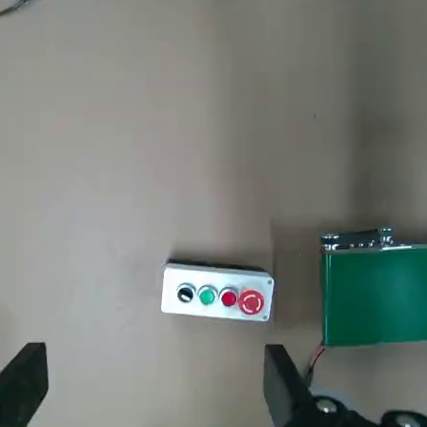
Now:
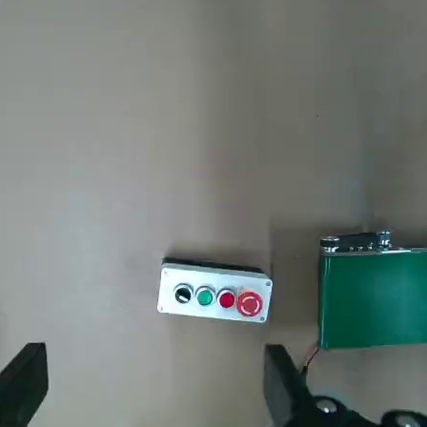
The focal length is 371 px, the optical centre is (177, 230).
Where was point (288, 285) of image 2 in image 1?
[291, 283]
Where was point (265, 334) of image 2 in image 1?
[269, 333]
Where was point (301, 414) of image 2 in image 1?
on the gripper
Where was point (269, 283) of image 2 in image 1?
[270, 281]
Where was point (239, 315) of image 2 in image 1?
[241, 314]
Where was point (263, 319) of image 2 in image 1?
[266, 318]
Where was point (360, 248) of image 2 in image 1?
[361, 245]
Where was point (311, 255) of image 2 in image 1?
[313, 253]
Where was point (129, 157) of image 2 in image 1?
[131, 162]
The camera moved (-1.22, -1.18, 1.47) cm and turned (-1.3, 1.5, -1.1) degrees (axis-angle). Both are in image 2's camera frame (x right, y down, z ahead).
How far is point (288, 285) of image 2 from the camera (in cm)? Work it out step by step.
In image 1: (291, 283)
Lens distortion: small
With the camera's turn undone = (291, 283) rotated by (1.3, -1.5, 1.1) degrees = (279, 276)
Shift in x = 279 - 288 = -9 px, too small to triangulate
Depth: about 63.5 cm
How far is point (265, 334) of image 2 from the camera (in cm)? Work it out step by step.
In image 1: (269, 333)
Lens distortion: small
With the camera's turn undone = (269, 333) rotated by (1.3, -1.5, 1.1) degrees = (256, 325)
Shift in x = 256 - 265 = -9 px, too small to triangulate
Depth: about 64.9 cm
